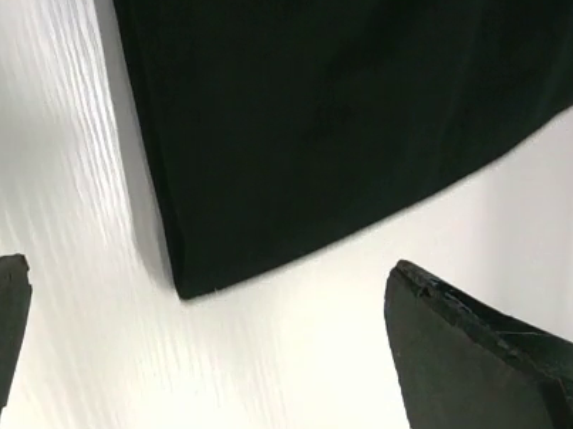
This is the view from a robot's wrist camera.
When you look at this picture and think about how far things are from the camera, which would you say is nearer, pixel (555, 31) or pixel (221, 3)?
pixel (221, 3)
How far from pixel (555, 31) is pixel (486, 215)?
10.0 centimeters
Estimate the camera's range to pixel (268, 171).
24.3 centimeters
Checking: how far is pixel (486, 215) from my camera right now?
35.3 centimeters
